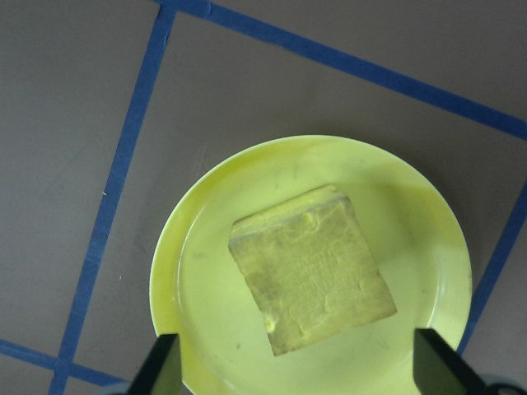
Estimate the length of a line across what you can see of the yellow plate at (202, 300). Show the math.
Physical size: about 18.3 cm
Edge pixels: (152, 265), (469, 265)
Size in the image = 469 - 152 = 317 px
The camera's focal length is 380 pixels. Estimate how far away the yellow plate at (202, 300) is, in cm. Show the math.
Distance = focal length * physical size / size in the image = 380 * 18.3 / 317 = 21.9 cm
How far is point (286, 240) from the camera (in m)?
0.176
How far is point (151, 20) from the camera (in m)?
0.213
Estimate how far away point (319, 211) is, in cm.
17.4
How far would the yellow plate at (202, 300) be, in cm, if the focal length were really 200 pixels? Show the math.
Distance = focal length * physical size / size in the image = 200 * 18.3 / 317 = 11.5 cm
